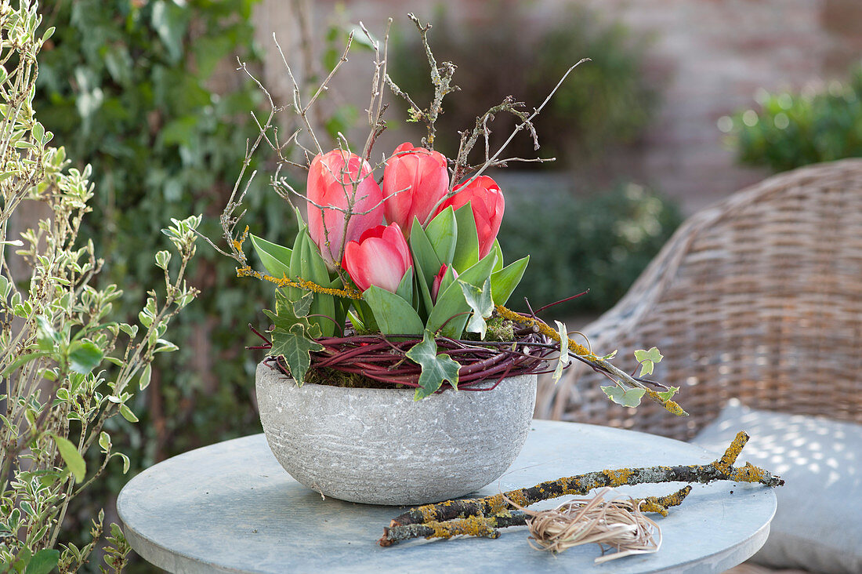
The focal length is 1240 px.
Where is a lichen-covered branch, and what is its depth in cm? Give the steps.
Position in the image: (592, 482)
Edge pixels: (392, 521), (778, 479)
Apparent size = sqrt((778 - 392)**2 + (521 - 479)**2) = 388 px
Physical size ~ 33.4 cm
Distance from the camera = focal length * physical size / apparent size = 1240 * 33.4 / 388 = 106.7 cm
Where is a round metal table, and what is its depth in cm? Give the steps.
Position in the image: (345, 534)
Edge pixels: (122, 519), (774, 508)
Apparent size = sqrt((774 - 122)**2 + (519 - 508)**2) = 652 px
Physical size ~ 55.5 cm
Distance from the camera = focal length * physical size / apparent size = 1240 * 55.5 / 652 = 105.6 cm
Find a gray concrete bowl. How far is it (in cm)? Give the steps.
Position in the image: (393, 437)
Edge pixels: (266, 435), (523, 440)
Apparent size = sqrt((523 - 266)**2 + (440 - 435)**2) = 257 px
Physical size ~ 21.4 cm
Distance from the camera = focal length * physical size / apparent size = 1240 * 21.4 / 257 = 103.3 cm
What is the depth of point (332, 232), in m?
1.052
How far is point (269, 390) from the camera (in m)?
1.063
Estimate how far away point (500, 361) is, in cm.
104.1
